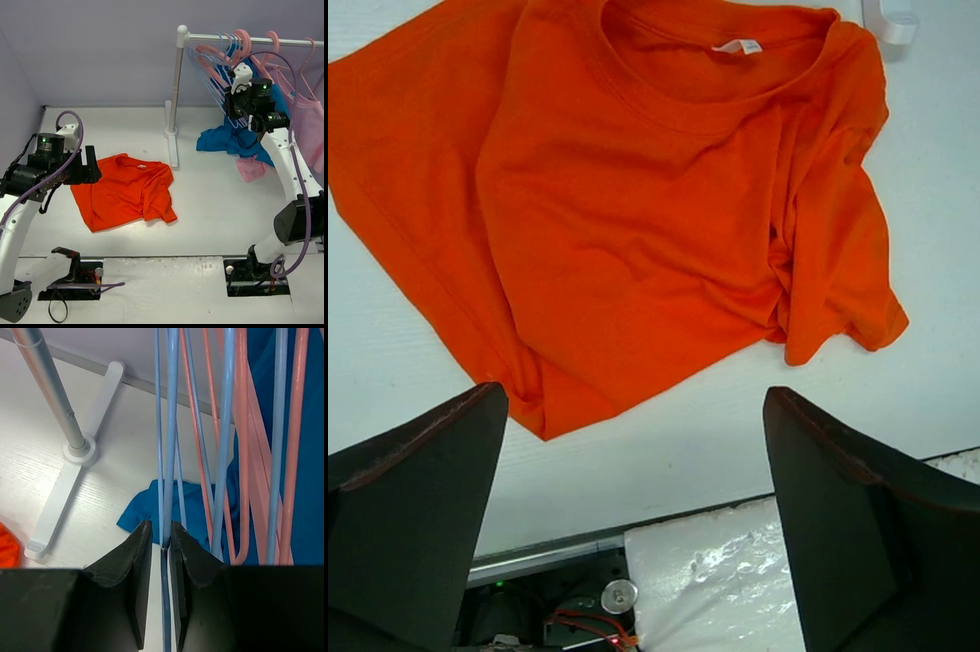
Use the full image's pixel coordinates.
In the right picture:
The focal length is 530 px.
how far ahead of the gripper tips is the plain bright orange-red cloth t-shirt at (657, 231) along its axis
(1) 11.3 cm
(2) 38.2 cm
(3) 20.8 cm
(3) 20.8 cm
